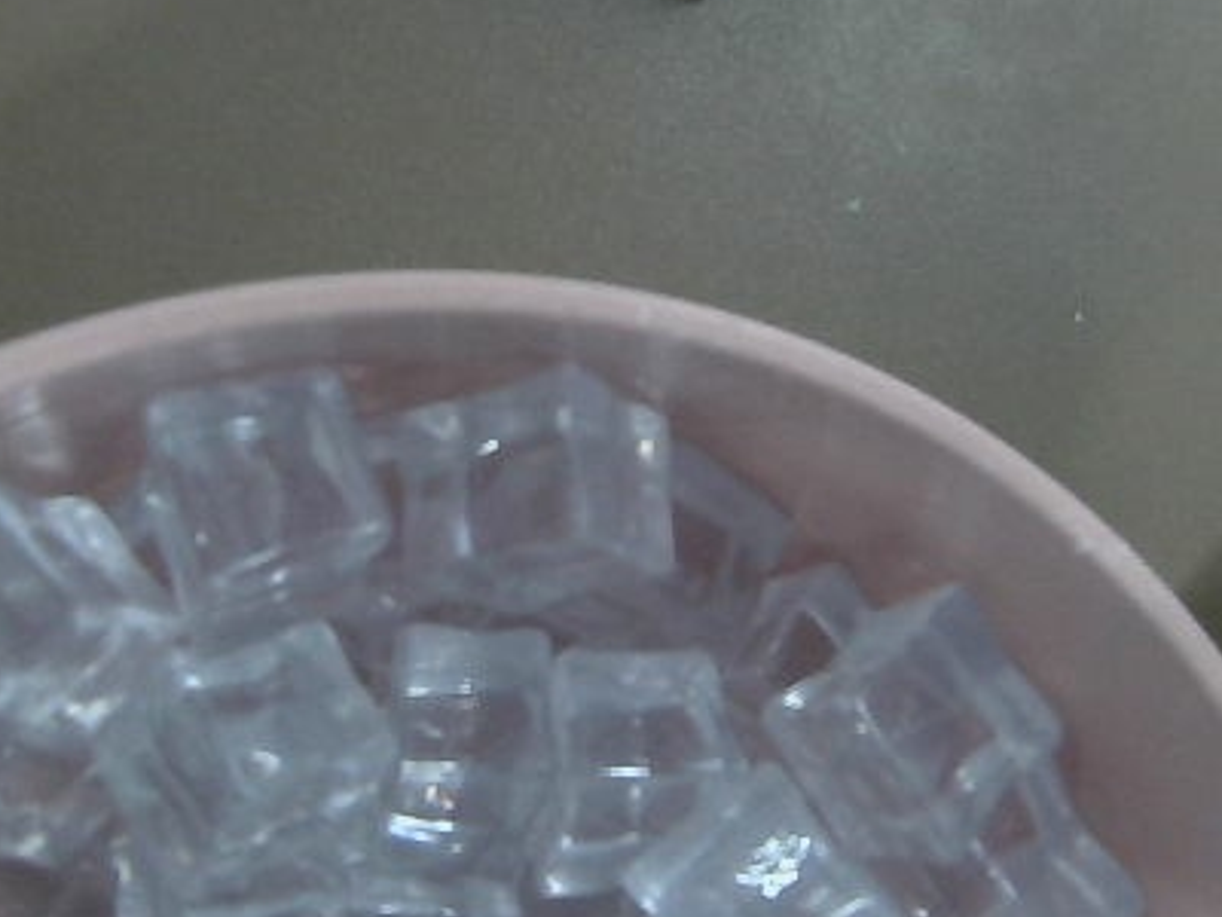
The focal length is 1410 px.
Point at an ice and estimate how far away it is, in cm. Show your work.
Location: (640, 716)
Opposite edges: (639, 850), (644, 651)
Size in the image = sqrt((644 - 639)^2 + (850 - 651)^2) = 199 px
Actual size: about 2.3 cm
Distance = focal length * actual size / size in the image = 1410 * 2.3 / 199 = 16.3 cm
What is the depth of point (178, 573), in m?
0.162
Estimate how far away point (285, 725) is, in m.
0.160
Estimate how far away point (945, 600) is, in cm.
17.4
